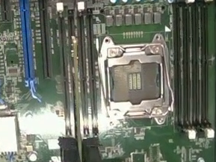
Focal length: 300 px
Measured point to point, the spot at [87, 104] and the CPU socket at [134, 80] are 6.0 centimetres apart.
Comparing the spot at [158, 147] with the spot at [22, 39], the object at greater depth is the spot at [158, 147].
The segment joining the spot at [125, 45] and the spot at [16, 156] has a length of 17.9 centimetres.
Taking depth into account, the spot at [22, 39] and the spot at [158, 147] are 19.8 centimetres apart.
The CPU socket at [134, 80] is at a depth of 33.7 centimetres.
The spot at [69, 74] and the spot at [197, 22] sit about 15.1 centimetres from each other.
